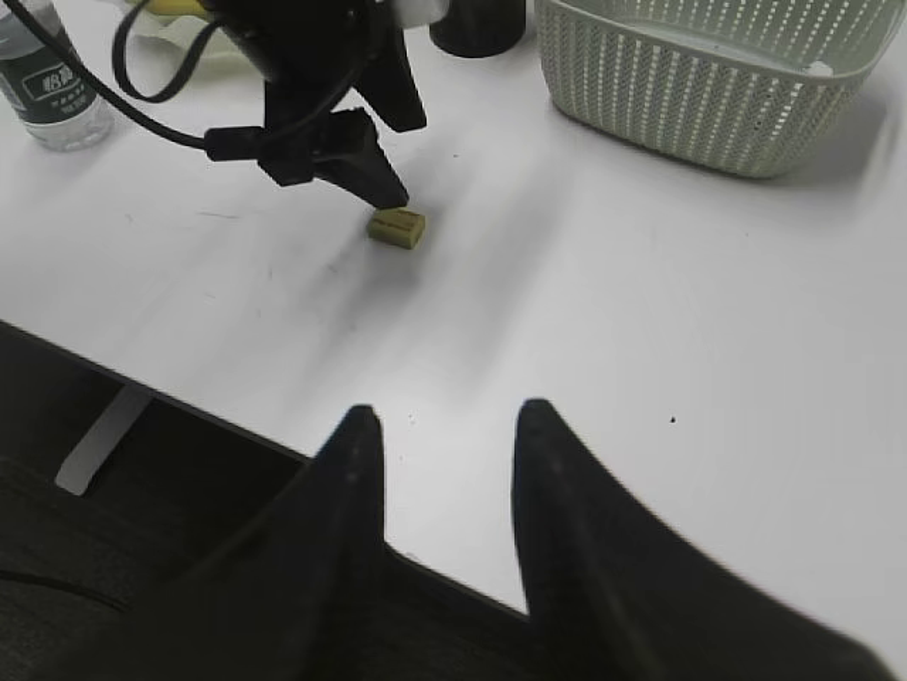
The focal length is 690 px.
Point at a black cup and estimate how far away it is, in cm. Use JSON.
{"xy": [475, 27], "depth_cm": 50.5}
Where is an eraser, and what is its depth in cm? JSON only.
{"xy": [400, 229], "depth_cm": 41.9}
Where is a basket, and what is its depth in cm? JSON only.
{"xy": [682, 70], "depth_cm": 38.8}
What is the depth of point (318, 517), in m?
0.08
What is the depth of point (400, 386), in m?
0.38
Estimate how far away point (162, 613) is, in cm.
6.4
